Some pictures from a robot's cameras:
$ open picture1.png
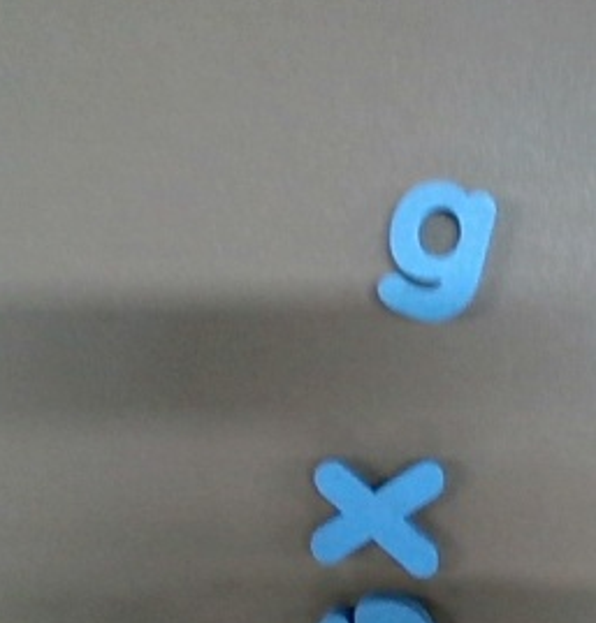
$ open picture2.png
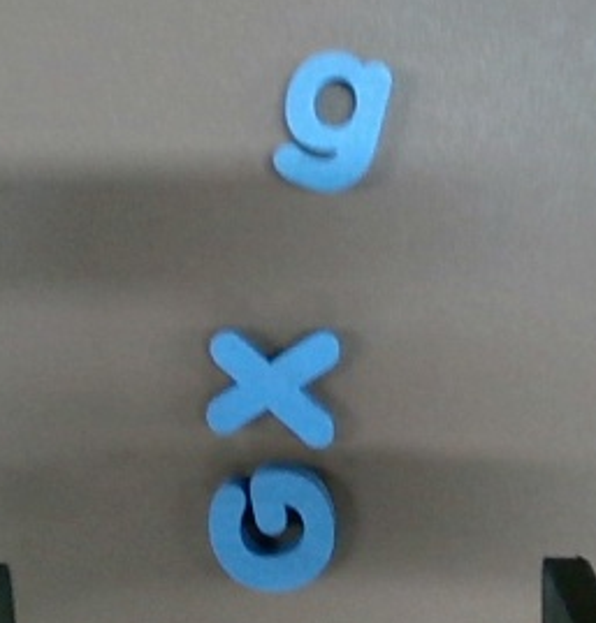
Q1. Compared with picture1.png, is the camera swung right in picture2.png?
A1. yes

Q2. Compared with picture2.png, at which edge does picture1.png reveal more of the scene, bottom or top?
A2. top

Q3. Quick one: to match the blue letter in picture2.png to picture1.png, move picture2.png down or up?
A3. down

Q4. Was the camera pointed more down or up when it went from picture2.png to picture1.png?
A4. up

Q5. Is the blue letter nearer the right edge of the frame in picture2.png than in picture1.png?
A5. no

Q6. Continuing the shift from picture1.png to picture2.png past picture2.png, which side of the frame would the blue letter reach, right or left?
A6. left

